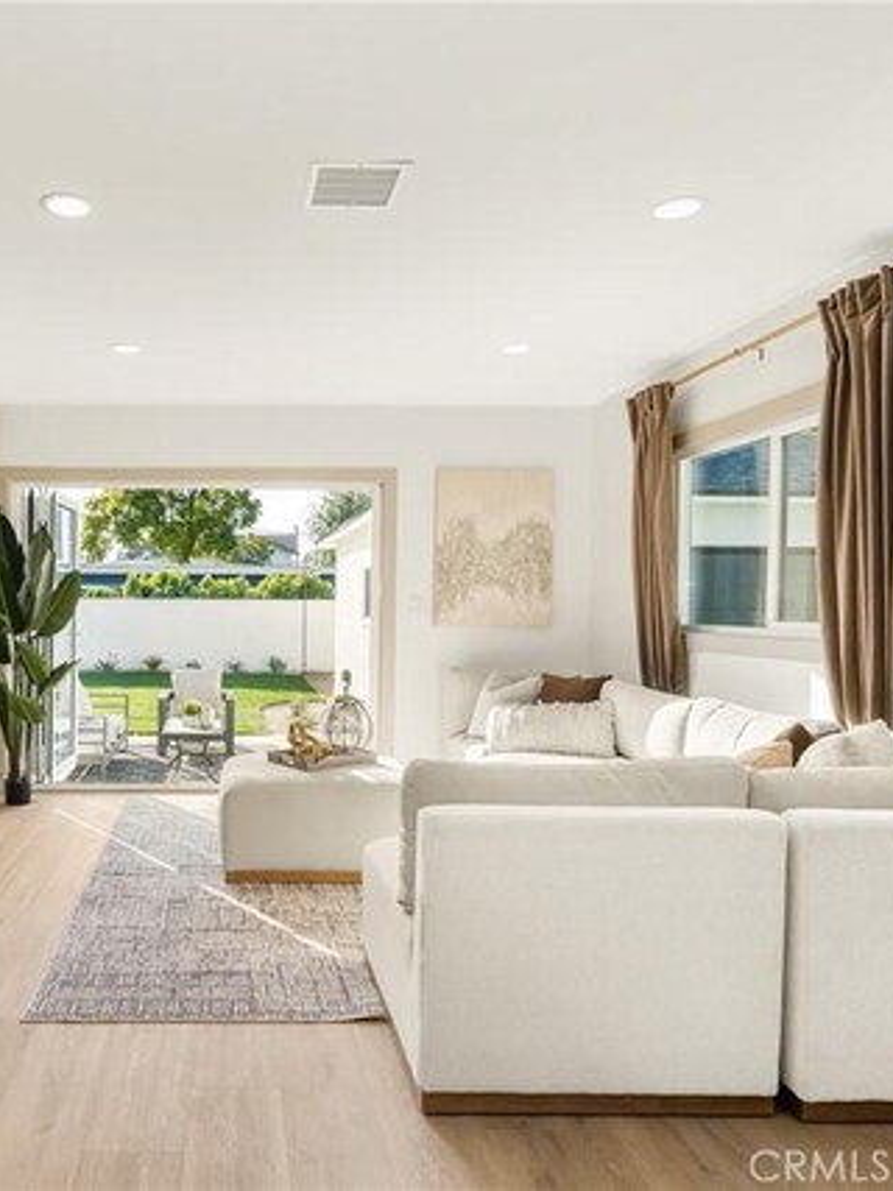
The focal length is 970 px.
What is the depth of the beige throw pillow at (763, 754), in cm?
302.1
